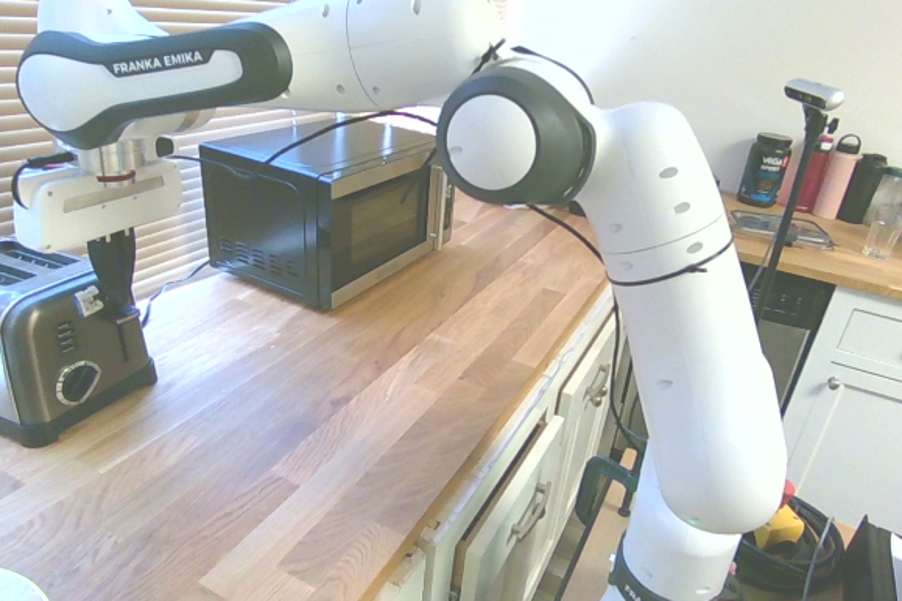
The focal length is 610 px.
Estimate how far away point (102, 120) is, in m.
0.52
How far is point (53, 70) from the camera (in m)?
0.50
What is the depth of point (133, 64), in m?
0.49
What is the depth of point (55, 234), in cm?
63.3
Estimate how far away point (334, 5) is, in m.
0.49
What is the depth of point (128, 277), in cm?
75.1
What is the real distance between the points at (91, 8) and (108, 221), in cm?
22.5
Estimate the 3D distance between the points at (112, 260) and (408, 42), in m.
0.48
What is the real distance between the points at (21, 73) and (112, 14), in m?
0.12
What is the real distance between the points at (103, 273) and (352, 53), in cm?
45.2
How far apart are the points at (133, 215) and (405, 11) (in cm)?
45.3
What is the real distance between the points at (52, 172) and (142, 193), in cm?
10.8
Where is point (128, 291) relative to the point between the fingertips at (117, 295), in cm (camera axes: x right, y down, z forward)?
1.3, -0.4, 0.1
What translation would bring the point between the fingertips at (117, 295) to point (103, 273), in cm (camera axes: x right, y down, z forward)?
0.1, -2.6, -3.0
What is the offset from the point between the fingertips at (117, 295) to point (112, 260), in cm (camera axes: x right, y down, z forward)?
1.5, -4.1, -3.4
